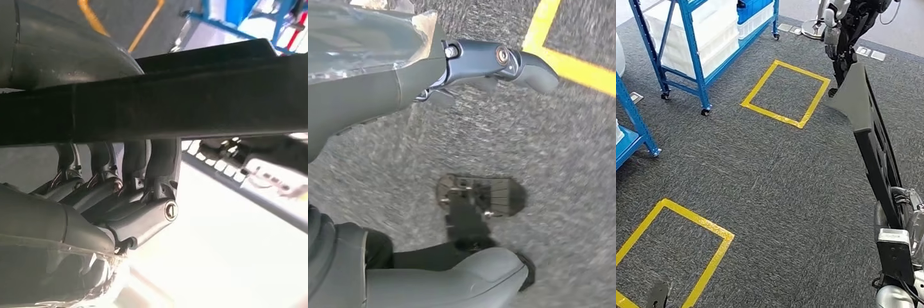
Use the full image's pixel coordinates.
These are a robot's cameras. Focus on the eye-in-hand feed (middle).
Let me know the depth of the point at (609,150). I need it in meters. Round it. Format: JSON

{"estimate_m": 0.31}

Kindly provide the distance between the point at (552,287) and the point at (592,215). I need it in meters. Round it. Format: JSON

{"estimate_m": 0.12}

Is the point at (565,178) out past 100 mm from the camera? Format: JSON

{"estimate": true}

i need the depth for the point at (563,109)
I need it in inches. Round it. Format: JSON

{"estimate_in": 12}

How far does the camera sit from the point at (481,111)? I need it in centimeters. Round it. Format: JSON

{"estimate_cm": 35}

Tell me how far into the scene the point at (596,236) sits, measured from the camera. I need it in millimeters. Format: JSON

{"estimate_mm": 335}

